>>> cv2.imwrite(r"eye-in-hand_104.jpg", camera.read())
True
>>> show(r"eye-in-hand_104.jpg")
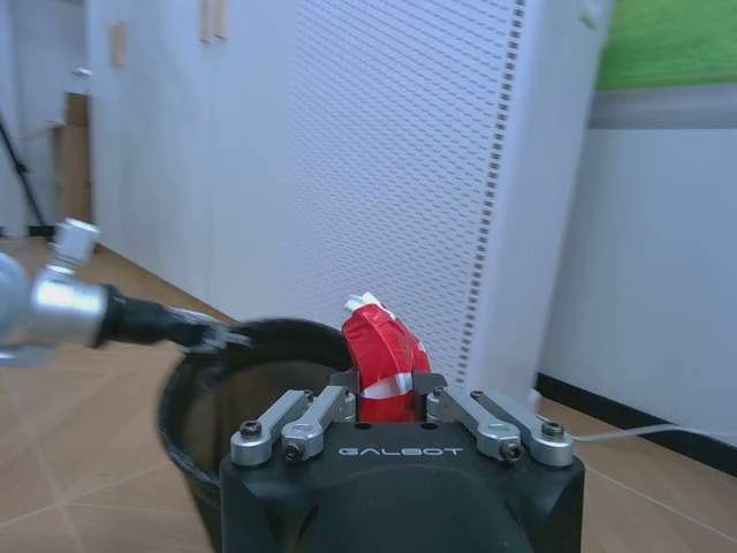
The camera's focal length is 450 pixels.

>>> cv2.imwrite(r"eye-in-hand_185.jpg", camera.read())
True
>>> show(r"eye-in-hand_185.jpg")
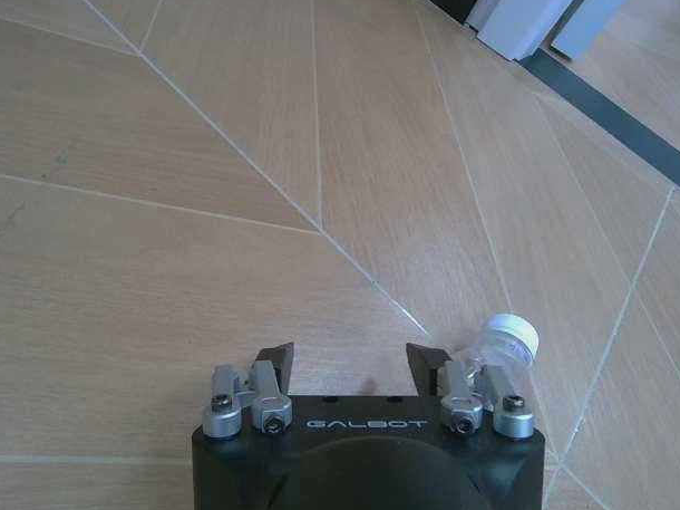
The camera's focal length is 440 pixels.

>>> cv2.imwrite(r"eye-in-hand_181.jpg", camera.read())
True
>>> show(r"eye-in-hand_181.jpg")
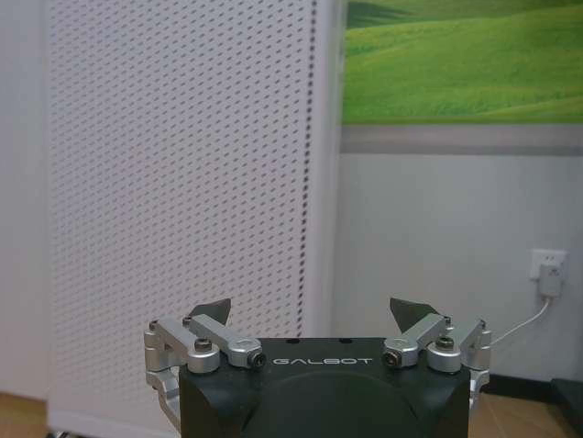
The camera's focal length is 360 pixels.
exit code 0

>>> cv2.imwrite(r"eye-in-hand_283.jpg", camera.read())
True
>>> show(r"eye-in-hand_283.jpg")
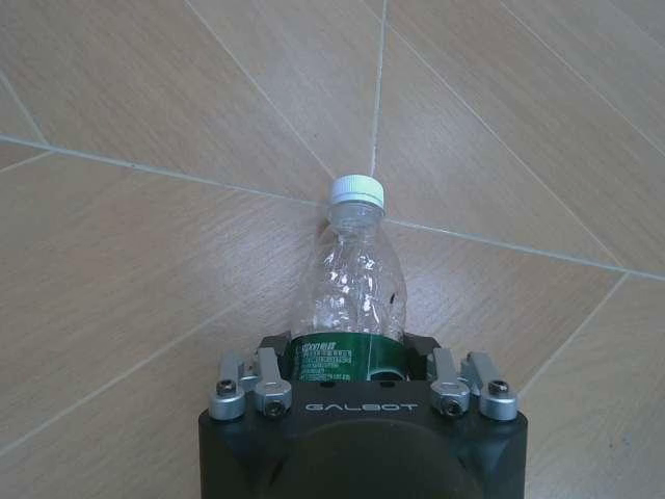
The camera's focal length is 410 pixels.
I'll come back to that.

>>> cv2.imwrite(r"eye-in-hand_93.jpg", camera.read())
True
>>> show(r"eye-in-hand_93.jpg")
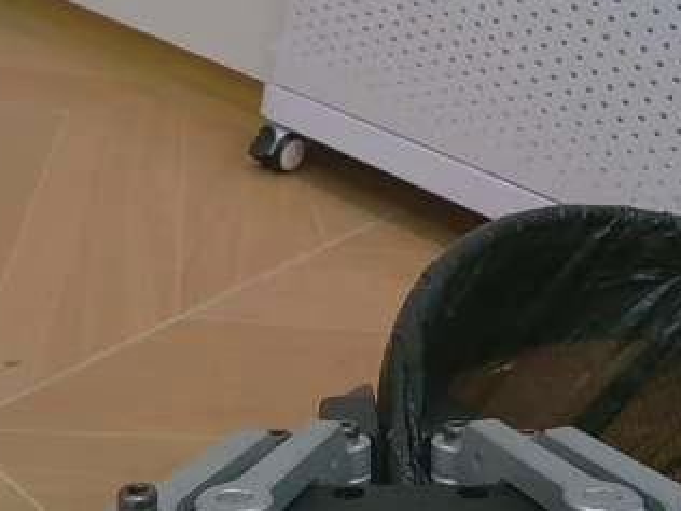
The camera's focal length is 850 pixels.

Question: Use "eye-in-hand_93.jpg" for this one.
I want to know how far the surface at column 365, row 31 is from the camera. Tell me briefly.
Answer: Approximately 85.2 centimeters.

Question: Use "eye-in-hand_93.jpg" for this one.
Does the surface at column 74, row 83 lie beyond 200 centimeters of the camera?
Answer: No.

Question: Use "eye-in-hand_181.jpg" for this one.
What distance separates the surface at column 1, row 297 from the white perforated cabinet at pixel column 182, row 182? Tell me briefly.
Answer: Somewhere around 54.3 centimeters.

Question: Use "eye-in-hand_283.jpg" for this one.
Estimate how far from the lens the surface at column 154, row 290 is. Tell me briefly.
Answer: Around 23.1 centimeters.

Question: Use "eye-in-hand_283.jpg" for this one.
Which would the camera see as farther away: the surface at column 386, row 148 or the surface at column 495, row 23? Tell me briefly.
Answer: That would be the surface at column 495, row 23.

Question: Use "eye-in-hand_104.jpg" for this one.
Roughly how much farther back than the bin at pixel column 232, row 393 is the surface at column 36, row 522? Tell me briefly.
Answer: by 9.6 centimeters

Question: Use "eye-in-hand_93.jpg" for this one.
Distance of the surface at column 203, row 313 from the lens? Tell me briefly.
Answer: Roughly 71.1 centimeters.

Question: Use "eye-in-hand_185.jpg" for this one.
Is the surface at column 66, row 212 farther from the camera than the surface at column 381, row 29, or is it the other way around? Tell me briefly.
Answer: That's the surface at column 381, row 29.

